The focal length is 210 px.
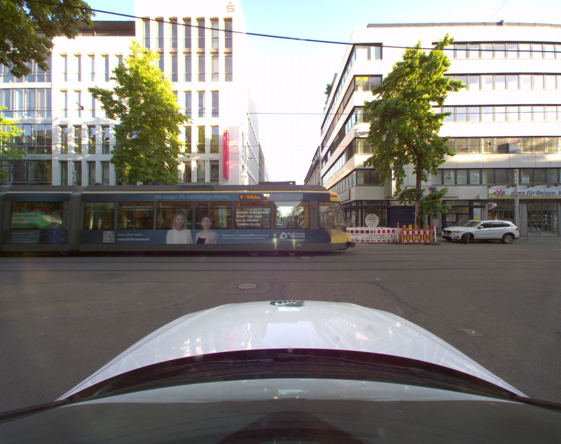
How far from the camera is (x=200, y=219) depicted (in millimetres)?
9596

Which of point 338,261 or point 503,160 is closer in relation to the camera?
point 338,261

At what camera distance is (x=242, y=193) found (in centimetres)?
964

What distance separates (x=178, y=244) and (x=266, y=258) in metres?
4.13

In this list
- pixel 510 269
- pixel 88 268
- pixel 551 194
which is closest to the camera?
pixel 510 269

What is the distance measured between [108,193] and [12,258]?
4.98m

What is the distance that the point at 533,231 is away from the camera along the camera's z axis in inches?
826

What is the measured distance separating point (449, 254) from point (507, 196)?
1796cm

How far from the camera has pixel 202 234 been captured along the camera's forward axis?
9550 millimetres

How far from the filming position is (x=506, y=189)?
803 inches

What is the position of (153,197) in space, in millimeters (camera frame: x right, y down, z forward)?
(-6002, -1035, 9612)

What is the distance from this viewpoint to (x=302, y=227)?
9.97 m

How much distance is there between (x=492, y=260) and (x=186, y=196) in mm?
13002

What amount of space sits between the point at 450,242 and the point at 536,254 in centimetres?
681

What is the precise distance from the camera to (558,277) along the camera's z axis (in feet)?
18.6

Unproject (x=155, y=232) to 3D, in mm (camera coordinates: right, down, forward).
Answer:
(-5876, 523, 9566)

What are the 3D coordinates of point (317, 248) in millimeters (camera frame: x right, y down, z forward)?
(1514, 1233, 9578)

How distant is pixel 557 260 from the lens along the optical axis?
807 centimetres

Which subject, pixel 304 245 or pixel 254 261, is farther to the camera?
pixel 304 245

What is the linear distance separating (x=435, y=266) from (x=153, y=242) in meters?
11.4

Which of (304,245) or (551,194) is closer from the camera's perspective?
(304,245)

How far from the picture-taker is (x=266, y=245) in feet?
31.3

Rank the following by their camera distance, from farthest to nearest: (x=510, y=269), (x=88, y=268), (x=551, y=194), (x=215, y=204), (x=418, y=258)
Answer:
(x=551, y=194), (x=215, y=204), (x=418, y=258), (x=88, y=268), (x=510, y=269)
